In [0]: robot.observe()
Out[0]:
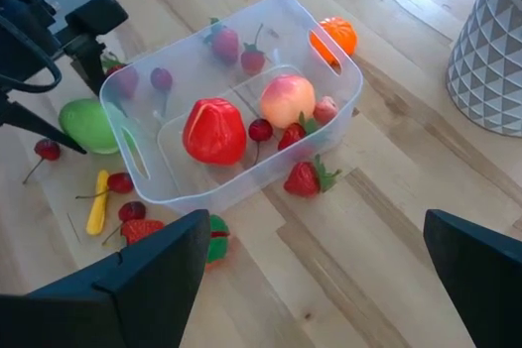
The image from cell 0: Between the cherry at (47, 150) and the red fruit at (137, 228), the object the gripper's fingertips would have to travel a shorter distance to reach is the red fruit.
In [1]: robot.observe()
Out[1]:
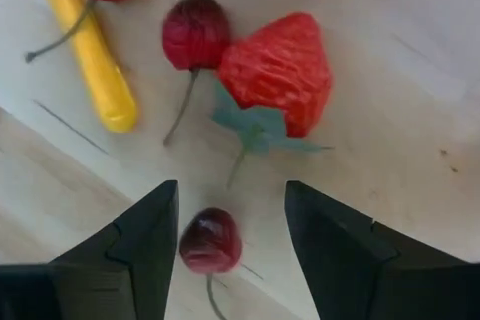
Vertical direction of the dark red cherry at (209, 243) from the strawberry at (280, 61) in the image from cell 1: down
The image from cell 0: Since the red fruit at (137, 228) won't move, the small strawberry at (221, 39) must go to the left in the image to meet it.
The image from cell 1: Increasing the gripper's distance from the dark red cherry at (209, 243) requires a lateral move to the right.
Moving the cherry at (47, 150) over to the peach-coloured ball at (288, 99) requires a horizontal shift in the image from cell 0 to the right.
